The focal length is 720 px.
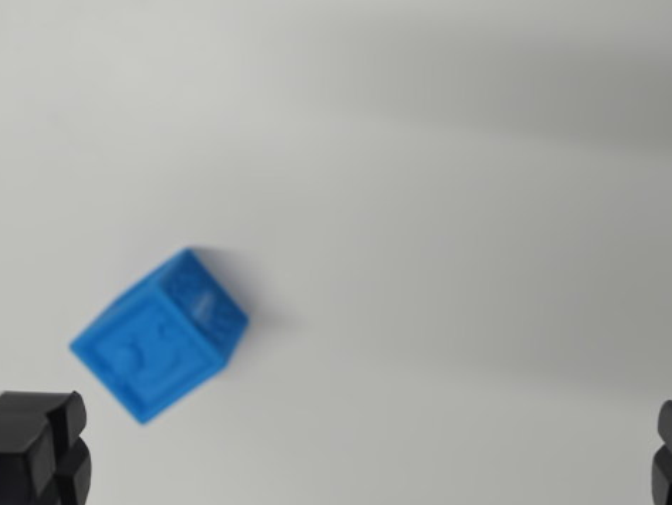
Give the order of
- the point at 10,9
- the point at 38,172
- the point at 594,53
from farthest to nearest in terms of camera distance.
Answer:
1. the point at 38,172
2. the point at 10,9
3. the point at 594,53

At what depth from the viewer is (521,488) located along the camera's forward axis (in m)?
0.413

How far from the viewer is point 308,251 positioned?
382 mm

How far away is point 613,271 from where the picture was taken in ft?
1.209

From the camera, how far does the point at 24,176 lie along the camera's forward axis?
0.385 meters

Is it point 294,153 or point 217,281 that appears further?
point 217,281

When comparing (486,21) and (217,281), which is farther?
(217,281)

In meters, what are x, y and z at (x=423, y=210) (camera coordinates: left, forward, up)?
(-0.045, 0.369, 0.022)

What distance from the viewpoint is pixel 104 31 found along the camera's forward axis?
358 millimetres

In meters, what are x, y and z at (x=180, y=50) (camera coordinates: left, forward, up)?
(0.076, 0.357, 0.099)

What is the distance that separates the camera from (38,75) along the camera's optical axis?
368 millimetres

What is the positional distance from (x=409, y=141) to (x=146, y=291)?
14.6 cm

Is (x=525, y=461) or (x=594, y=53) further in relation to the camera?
(x=525, y=461)

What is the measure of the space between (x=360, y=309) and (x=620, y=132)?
162mm

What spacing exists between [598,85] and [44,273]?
0.998 ft

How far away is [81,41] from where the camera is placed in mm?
360

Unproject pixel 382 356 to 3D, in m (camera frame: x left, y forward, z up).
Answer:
(-0.025, 0.397, -0.057)

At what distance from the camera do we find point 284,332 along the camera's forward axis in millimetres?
398

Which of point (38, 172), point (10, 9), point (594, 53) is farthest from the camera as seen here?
point (38, 172)

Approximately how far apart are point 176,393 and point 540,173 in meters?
0.210

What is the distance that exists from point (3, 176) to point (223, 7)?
0.146m

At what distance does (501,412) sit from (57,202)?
0.264 m

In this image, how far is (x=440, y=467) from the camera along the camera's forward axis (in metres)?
0.414
